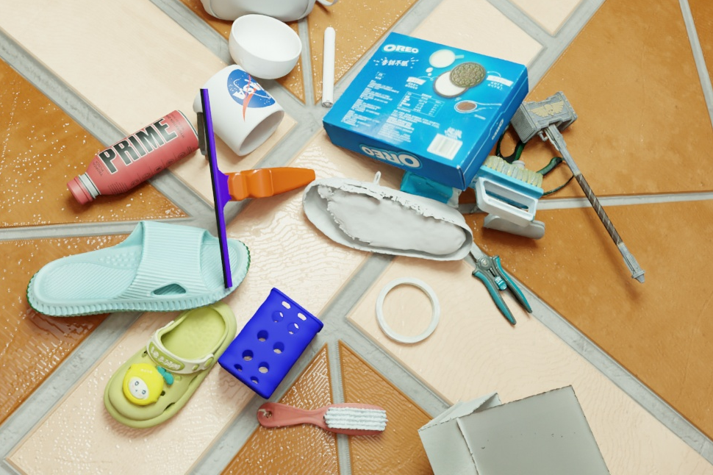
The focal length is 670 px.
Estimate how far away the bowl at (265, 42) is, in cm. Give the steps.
Edges: (228, 46), (301, 46)
True size across the view: about 10.8 cm
Size in the image = 301 - 228 = 73 px
Distance from the camera = focal length * true size / size in the image = 670 * 10.8 / 73 = 99.1 cm
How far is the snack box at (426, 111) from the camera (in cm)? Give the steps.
Edges: (354, 77), (503, 131)
True size across the view: about 22.8 cm
Size in the image = sqrt((503 - 354)^2 + (131 - 77)^2) = 158 px
Distance from the camera = focal length * true size / size in the image = 670 * 22.8 / 158 = 96.7 cm
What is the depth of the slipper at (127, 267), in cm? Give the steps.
Edges: (31, 278), (248, 267)
True size across the view: about 27.7 cm
Size in the image = sqrt((248 - 31)^2 + (278 - 267)^2) = 217 px
Distance from the camera = focal length * true size / size in the image = 670 * 27.7 / 217 = 85.5 cm
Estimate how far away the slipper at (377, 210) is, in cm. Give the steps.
Edges: (302, 203), (471, 229)
True size across the view: about 24.3 cm
Size in the image = sqrt((471 - 302)^2 + (229 - 203)^2) = 171 px
Distance from the camera = focal length * true size / size in the image = 670 * 24.3 / 171 = 95.2 cm
